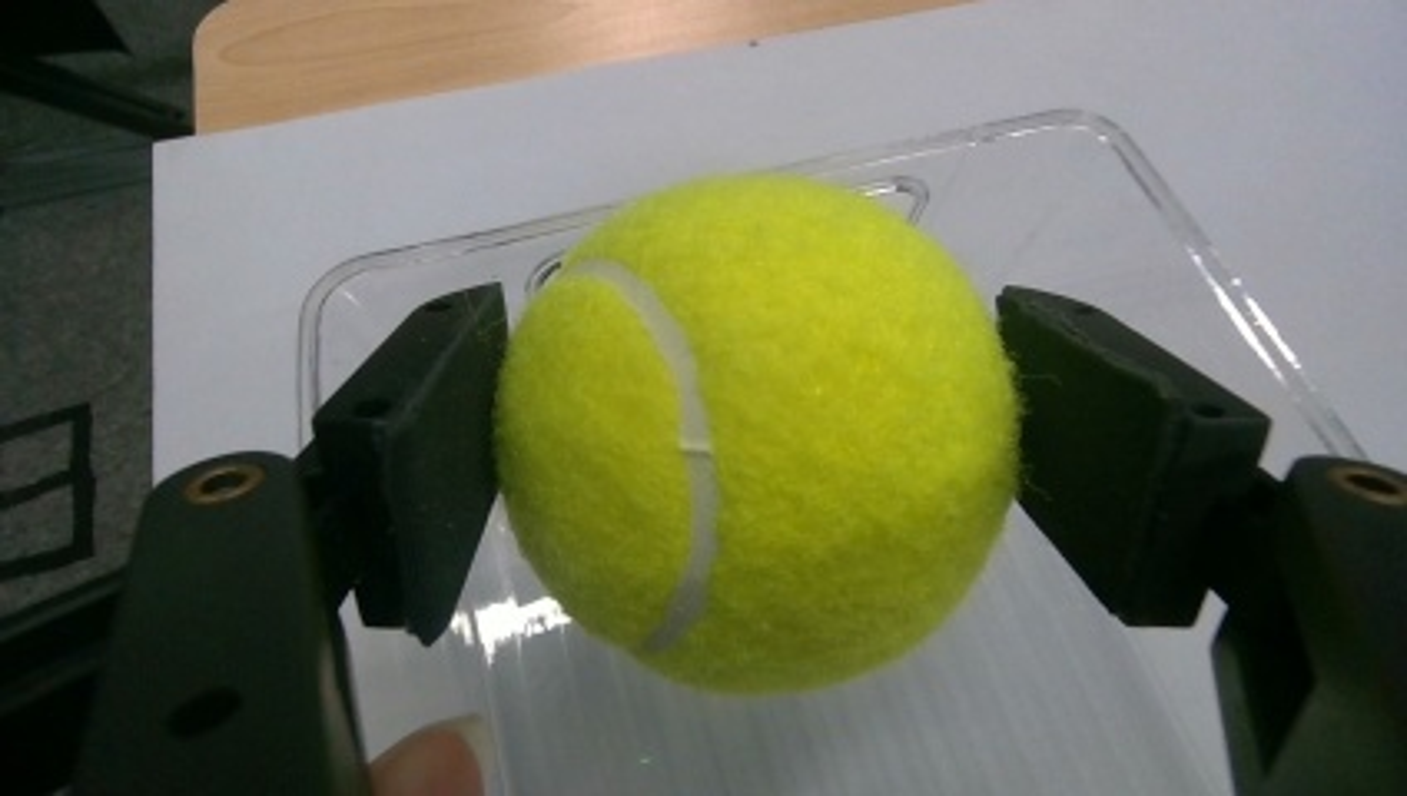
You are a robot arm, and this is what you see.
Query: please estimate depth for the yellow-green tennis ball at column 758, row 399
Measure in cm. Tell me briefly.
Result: The yellow-green tennis ball at column 758, row 399 lies at roughly 7.9 cm from the camera.
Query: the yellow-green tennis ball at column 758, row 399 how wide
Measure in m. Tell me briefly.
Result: The estimated width of the yellow-green tennis ball at column 758, row 399 is 0.067 m.
